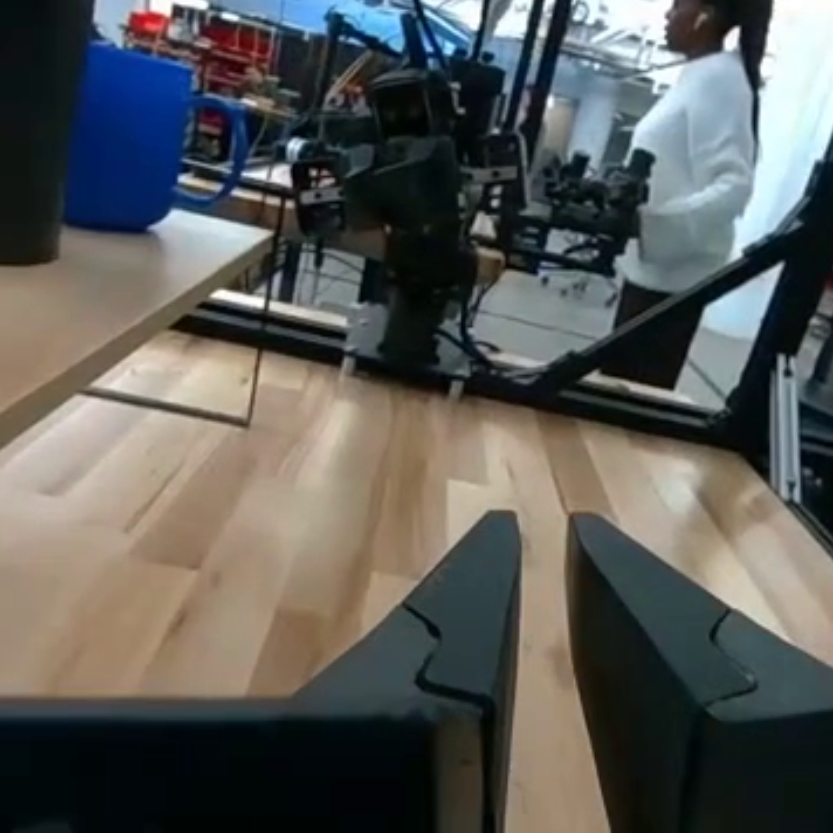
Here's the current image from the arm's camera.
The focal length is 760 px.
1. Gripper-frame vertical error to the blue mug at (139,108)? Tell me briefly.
Go 7.3 cm up.
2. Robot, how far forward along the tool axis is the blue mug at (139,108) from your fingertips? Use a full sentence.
Ignoring sideways offset, the blue mug at (139,108) is ahead of the fingertips along the gripper's axis by 32.7 cm.
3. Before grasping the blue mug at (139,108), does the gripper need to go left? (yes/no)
Yes
